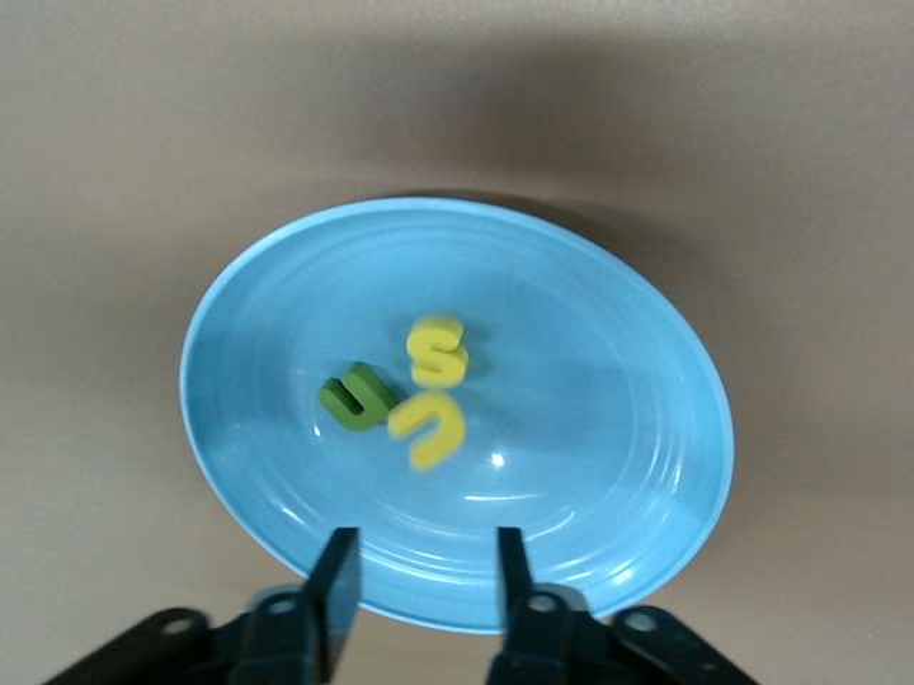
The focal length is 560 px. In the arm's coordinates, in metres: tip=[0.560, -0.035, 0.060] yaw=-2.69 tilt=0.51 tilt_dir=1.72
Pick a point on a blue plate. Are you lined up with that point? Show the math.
Blue plate: at (629, 427)
Where the gripper would land: (458, 431)
Error right in the picture ≈ 0.063 m
Error up in the picture ≈ 0.007 m
Picture right, in the arm's axes = (cos(yaw), sin(yaw)) = (cos(-2.69), sin(-2.69)) = (-0.900, -0.436)
Picture up, in the arm's axes = (-sin(yaw), cos(yaw)) = (0.436, -0.900)
Move = error right × picture right + error up × picture up = 0.063 × (-0.900, -0.436) + 0.007 × (0.436, -0.900) = (-0.054, -0.034) m
Goal = tip + move = (0.560, -0.035) + (-0.054, -0.034) = (0.506, -0.069) m
Length of the move = √((-0.054)² + (-0.034)²) = 0.064 m
Lined up (within 0.02 m)? 0.064 ≥ 0.02, so no
